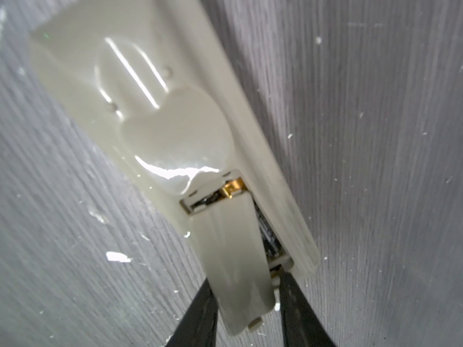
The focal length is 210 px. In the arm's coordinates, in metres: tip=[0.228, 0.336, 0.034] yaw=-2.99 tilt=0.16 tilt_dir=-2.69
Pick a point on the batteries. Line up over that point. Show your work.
Batteries: at (267, 237)
Spot straight below the gripper: (248, 283)
Error right in the image ≈ 0.008 m
Error up in the image ≈ 0.024 m
Image right, in the arm's axes = (cos(yaw), sin(yaw)) = (cos(-2.99), sin(-2.99)) = (-0.989, -0.151)
Image up, in the arm's axes = (-sin(yaw), cos(yaw)) = (0.151, -0.989)
Move = error right × image right + error up × image up = 0.008 × (-0.989, -0.151) + 0.024 × (0.151, -0.989) = (-0.004, -0.025) m
Target = tip + move = (0.228, 0.336) + (-0.004, -0.025) = (0.224, 0.311) m
Distance to move = √((-0.004)² + (-0.025)²) = 0.025 m
Lined up before the move (within 0.02 m)? 0.025 ≥ 0.02, so no
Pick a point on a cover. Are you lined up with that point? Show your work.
Cover: at (234, 259)
Spot straight below the gripper: (248, 283)
Error right in the image ≈ -0.007 m
Error up in the image ≈ 0.022 m
Image right, in the arm's axes = (cos(yaw), sin(yaw)) = (cos(-2.99), sin(-2.99)) = (-0.989, -0.151)
Image up, in the arm's axes = (-sin(yaw), cos(yaw)) = (0.151, -0.989)
Move = error right × image right + error up × image up = -0.007 × (-0.989, -0.151) + 0.022 × (0.151, -0.989) = (0.010, -0.021) m
Target = tip + move = (0.228, 0.336) + (0.010, -0.021) = (0.238, 0.315) m
Distance to move = √(0.010² + (-0.021)²) = 0.023 m
Lined up (within 0.02 m)? 0.023 ≥ 0.02, so no
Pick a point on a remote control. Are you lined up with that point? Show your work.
Remote control: at (167, 106)
Spot straight below the gripper: (248, 283)
Error right in the image ≈ -0.023 m
Error up in the image ≈ 0.075 m
Image right, in the arm's axes = (cos(yaw), sin(yaw)) = (cos(-2.99), sin(-2.99)) = (-0.989, -0.151)
Image up, in the arm's axes = (-sin(yaw), cos(yaw)) = (0.151, -0.989)
Move = error right × image right + error up × image up = -0.023 × (-0.989, -0.151) + 0.075 × (0.151, -0.989) = (0.034, -0.071) m
Target = tip + move = (0.228, 0.336) + (0.034, -0.071) = (0.262, 0.265) m
Distance to move = √(0.034² + (-0.071)²) = 0.079 m
Lined up (within 0.02 m)? 0.079 ≥ 0.02, so no
